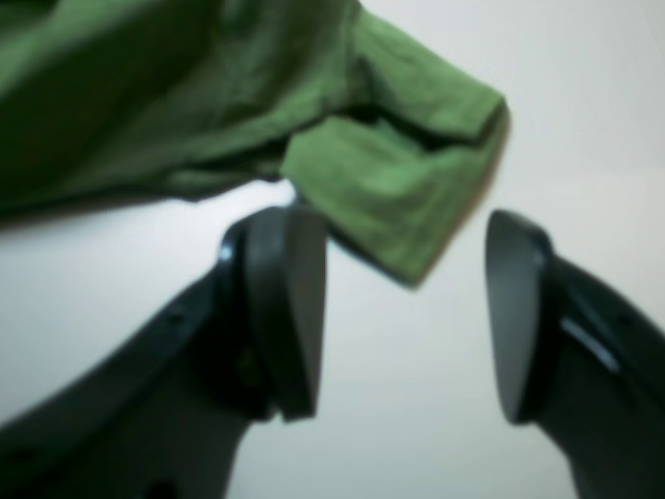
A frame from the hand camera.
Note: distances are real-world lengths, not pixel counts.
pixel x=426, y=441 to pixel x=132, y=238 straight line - 6.3in
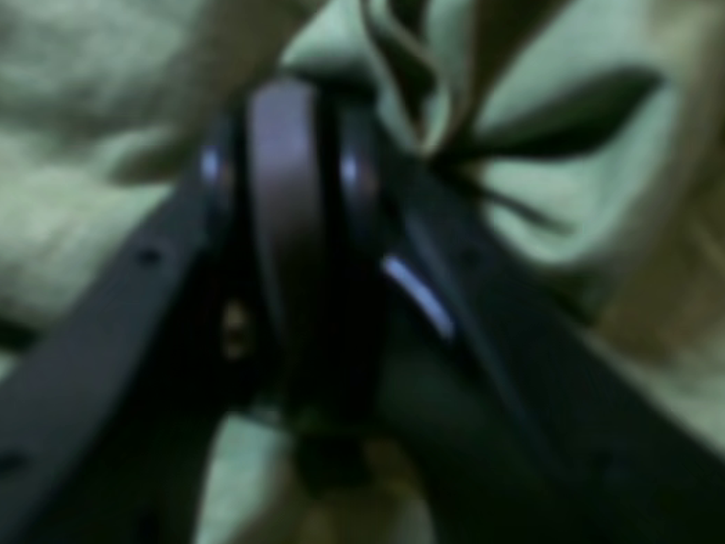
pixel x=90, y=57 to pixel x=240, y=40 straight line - 0.9in
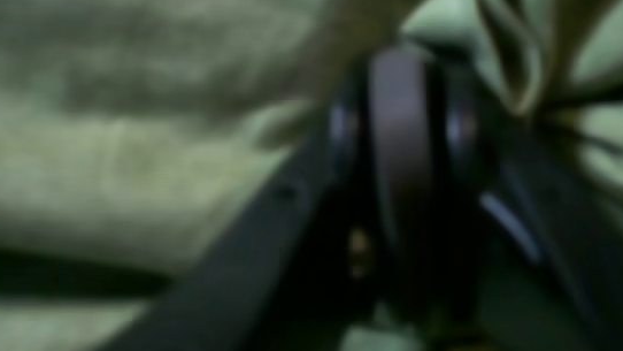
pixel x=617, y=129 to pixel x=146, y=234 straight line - 3.4in
